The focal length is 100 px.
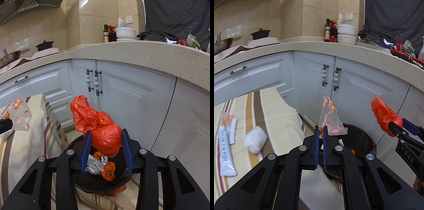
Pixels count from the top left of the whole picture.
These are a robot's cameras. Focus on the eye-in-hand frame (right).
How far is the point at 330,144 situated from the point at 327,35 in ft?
2.98

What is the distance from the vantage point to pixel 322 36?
2.629 ft

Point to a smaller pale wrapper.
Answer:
(232, 129)

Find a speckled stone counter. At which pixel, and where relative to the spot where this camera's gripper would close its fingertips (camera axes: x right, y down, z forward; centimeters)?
(337, 47), offset (7.1, -27.0, 22.2)

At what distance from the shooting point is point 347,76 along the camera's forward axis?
0.41 meters

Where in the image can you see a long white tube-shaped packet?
[225,155]

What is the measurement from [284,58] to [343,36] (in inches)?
20.42

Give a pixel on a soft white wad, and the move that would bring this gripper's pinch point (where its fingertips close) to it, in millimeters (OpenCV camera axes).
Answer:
(255, 139), offset (-122, 31, 21)

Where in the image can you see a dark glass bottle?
(327,30)

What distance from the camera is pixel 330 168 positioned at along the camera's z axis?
6.5 cm

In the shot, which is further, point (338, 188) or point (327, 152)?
point (338, 188)

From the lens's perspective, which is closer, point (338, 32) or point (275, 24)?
point (338, 32)

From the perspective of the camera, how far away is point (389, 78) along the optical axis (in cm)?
27.1

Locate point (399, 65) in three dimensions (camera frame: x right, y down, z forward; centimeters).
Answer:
(23.7, -11.7, 20.5)

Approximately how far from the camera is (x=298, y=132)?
8.57 inches

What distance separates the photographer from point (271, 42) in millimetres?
593

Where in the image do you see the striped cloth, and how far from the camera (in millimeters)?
[273,113], 261 millimeters

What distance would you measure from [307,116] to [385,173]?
0.86 m

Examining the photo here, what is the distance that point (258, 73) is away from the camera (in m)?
0.55

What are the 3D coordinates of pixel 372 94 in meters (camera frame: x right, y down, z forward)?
(0.213, -0.039, 0.353)

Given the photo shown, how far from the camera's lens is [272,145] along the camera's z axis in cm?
18.0

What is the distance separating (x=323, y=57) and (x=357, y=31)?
2.000 feet

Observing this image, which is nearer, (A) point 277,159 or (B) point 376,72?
(A) point 277,159
